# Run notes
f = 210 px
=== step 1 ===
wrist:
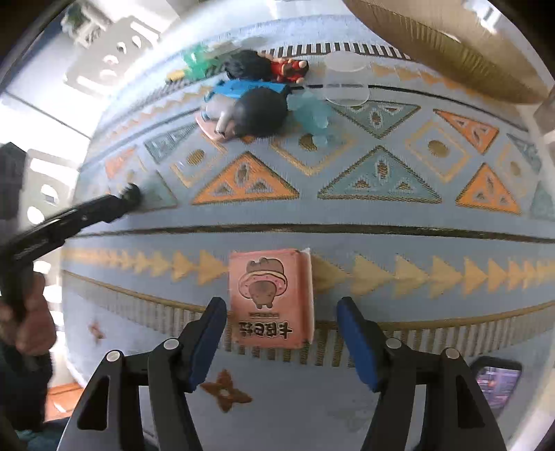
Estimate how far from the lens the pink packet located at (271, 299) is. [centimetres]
Somewhere near 11.5 cm.
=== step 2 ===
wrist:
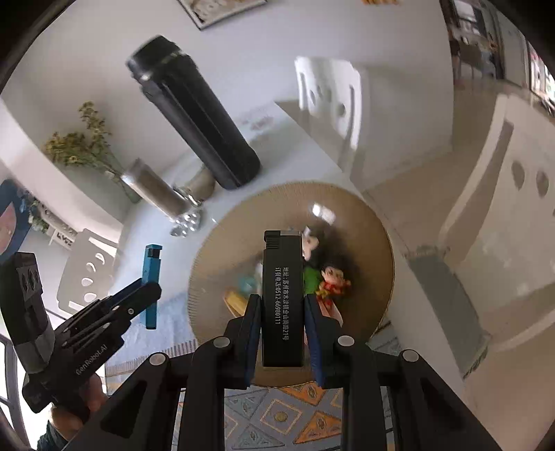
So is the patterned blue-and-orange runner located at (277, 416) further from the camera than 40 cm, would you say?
No.
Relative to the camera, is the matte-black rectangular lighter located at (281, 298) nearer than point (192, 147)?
Yes.
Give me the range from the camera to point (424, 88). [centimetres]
68.3 cm from the camera.
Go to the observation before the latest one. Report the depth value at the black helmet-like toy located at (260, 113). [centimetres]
I'd say 12.3 cm.
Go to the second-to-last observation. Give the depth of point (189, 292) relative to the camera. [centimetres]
Approximately 15.1 cm.
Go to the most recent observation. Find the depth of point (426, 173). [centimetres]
112.2 cm, roughly.
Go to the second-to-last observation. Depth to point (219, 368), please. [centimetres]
Maybe 13.7 cm.
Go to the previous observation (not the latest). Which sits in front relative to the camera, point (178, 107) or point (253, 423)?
point (253, 423)
